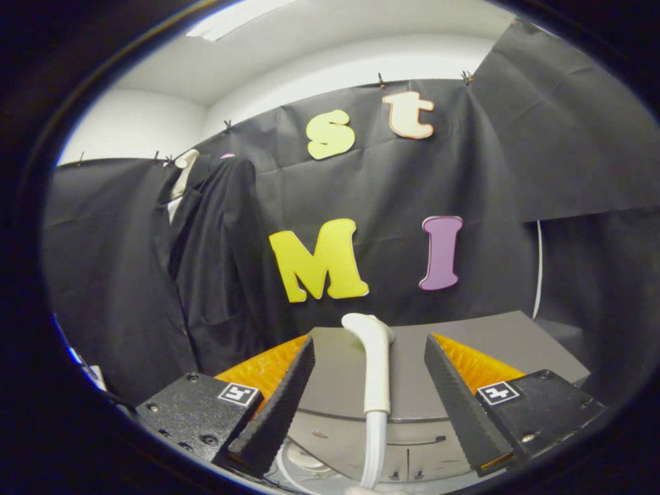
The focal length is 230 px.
How far is the spot at x=370, y=96 from the clothes at x=215, y=269 (centimetres)? Number only.
89.7
Distance of the spot at x=370, y=96 from the lens (centimetres)? Number only.
71.7
The spot at x=268, y=341 and the spot at x=226, y=151: how much farther off is the second one (centimetres)? Number only.
55.2
